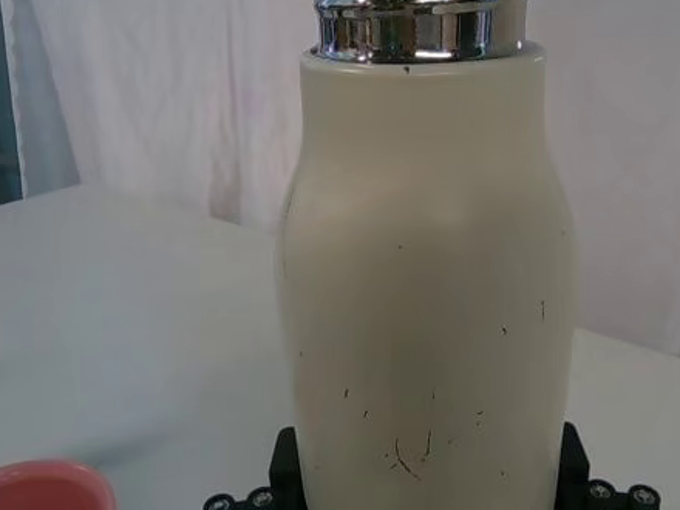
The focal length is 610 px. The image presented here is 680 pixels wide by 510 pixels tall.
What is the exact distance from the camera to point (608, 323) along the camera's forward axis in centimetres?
51.7

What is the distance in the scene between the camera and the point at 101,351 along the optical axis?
1.530ft

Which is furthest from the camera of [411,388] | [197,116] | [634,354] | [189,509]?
[197,116]

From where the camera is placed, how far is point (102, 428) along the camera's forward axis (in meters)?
0.385

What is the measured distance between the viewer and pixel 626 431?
372 millimetres

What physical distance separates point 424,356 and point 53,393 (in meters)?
0.371

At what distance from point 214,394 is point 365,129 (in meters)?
0.341

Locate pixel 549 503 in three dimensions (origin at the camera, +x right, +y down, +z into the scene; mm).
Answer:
(52, 61, 146)

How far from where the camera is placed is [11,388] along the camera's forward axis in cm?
42.6

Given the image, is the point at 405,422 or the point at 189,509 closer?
the point at 405,422

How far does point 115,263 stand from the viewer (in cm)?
60.9

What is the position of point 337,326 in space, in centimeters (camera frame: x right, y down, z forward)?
(0.0, 1.4, 12.0)

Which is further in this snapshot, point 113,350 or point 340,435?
point 113,350

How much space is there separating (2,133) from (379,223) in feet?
4.076

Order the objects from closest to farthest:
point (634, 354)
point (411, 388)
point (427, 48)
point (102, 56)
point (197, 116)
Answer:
point (427, 48)
point (411, 388)
point (634, 354)
point (197, 116)
point (102, 56)

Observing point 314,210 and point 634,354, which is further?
point 634,354

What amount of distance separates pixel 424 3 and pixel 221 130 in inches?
26.32

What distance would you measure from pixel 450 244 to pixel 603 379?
37.2 cm

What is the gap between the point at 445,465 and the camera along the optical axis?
129mm

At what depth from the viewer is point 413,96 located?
10.1 cm

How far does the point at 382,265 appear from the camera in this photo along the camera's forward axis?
0.110 metres

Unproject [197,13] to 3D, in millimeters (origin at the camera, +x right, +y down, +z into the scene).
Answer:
(-159, -272, 696)

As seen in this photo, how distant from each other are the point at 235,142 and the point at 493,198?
656 millimetres
